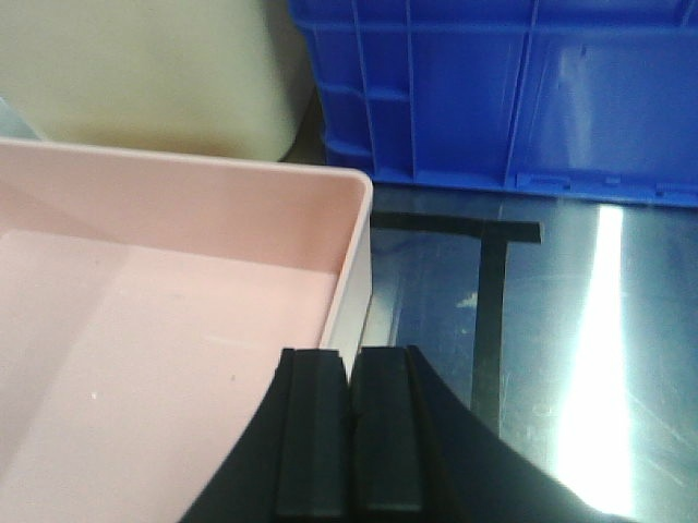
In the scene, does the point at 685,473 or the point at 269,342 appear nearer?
the point at 685,473

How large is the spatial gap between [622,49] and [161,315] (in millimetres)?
316

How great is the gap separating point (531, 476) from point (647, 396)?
0.28m

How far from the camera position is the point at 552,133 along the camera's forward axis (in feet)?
1.15

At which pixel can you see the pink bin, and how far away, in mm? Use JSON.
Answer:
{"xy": [143, 328], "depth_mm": 355}

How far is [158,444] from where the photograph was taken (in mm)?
309

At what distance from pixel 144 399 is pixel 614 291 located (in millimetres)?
298

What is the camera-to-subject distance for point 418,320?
1.137ft

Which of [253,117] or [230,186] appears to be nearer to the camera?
[230,186]

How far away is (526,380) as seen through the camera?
316mm

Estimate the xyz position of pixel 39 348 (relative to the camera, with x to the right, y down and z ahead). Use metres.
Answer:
(-0.202, 0.069, 0.356)

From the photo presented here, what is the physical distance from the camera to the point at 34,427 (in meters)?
0.32

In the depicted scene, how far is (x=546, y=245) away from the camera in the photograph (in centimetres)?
37.0

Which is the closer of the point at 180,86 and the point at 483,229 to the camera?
the point at 180,86

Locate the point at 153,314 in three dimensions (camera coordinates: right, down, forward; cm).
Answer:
(-13.0, 4.7, 36.0)

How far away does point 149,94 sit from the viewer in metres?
0.36

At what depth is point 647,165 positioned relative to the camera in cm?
35.8
